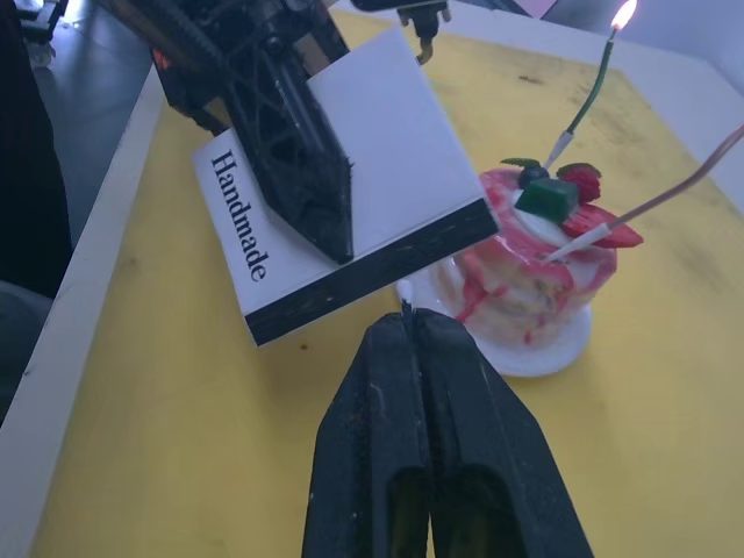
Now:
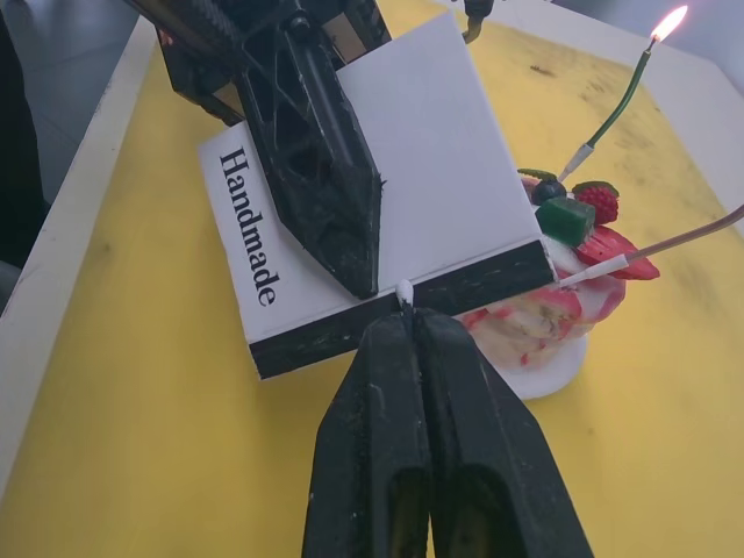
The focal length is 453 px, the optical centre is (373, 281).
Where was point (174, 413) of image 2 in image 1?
[200, 403]
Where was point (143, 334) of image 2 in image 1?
[168, 334]
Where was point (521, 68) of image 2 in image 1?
[510, 78]
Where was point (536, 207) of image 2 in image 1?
[520, 191]
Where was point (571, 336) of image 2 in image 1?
[568, 309]
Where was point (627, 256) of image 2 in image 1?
[608, 225]
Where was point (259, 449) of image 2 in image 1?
[280, 432]
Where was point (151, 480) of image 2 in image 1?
[181, 463]
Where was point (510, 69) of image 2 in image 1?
[499, 80]
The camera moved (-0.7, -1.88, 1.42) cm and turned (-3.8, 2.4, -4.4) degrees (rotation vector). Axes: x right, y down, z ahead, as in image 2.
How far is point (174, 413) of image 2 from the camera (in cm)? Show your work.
Same point in image 1: (200, 403)
Lens distortion: small
Without the rotation = (200, 403) rotated by (3.8, -2.4, 4.4) degrees = (173, 359)
Shift in y = 359 - 413 = -54 px
Pixels from centre = 359 - 281 = 78 px
Depth = (focal length × move down - pixels from centre × move ahead) / shift = (453 × (-1.88) - 78 × 1.42) / (-54) = (-851.64 - 110.76) / (-54) = -962.4 / (-54) = 17.8 cm
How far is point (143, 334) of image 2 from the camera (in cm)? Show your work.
Same point in image 1: (168, 334)
Lens distortion: small
Without the rotation = (168, 334) rotated by (3.8, -2.4, 4.4) degrees = (143, 288)
Shift in y = 288 - 334 = -46 px
Pixels from centre = 288 - 281 = 7 px
Depth = (focal length × move down - pixels from centre × move ahead) / shift = (453 × (-1.88) - 7 × 1.42) / (-46) = (-851.64 - 9.94) / (-46) = -861.58 / (-46) = 18.7 cm
